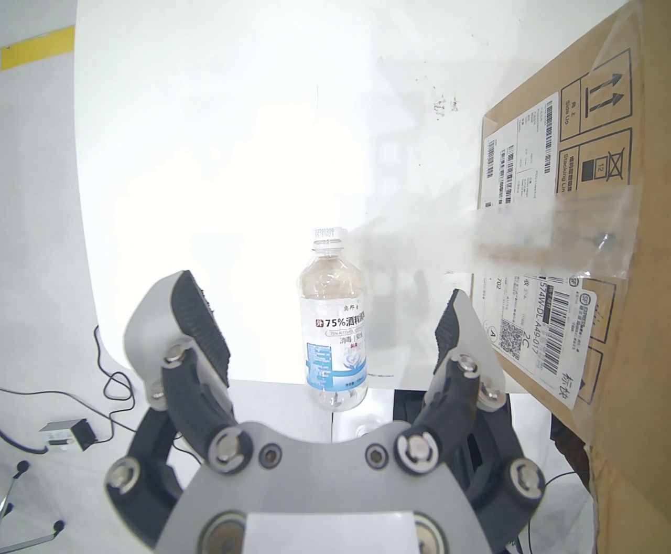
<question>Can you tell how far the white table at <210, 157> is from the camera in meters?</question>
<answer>0.261</answer>
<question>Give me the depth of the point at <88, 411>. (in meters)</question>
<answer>1.056</answer>
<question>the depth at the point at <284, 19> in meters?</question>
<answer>0.230</answer>
